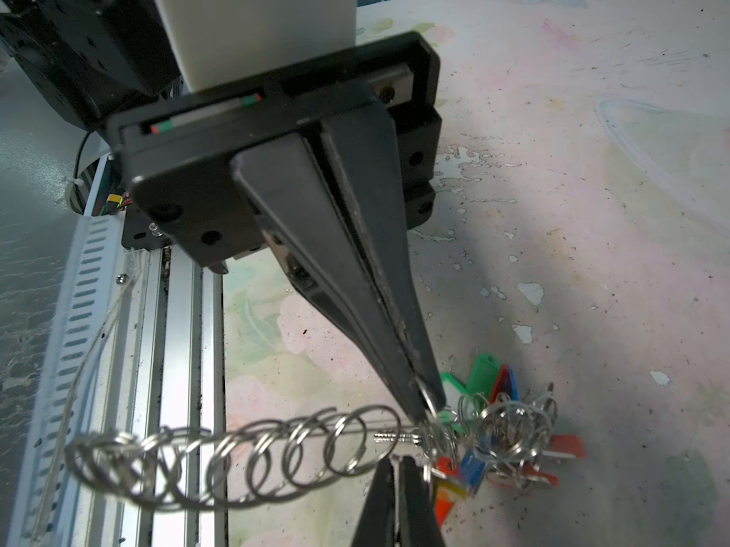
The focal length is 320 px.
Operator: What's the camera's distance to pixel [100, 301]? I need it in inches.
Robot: About 11.6 in
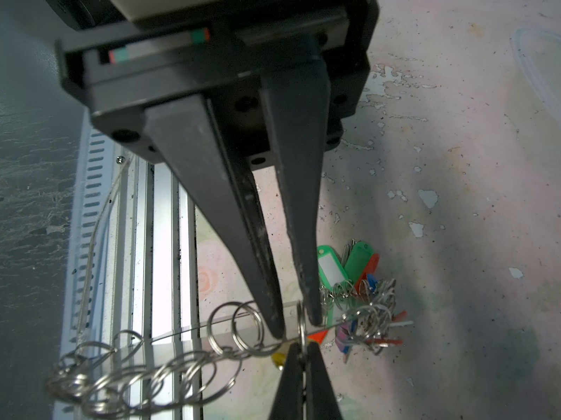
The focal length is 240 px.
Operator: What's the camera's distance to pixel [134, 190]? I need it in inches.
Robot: About 11.3 in
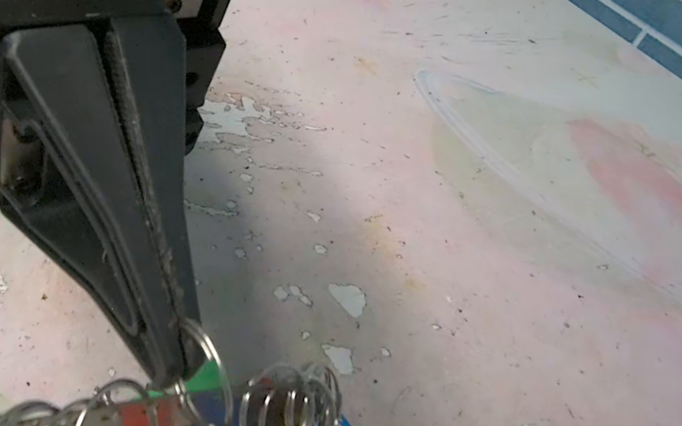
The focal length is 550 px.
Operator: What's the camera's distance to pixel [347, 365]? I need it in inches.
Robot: About 11.3 in
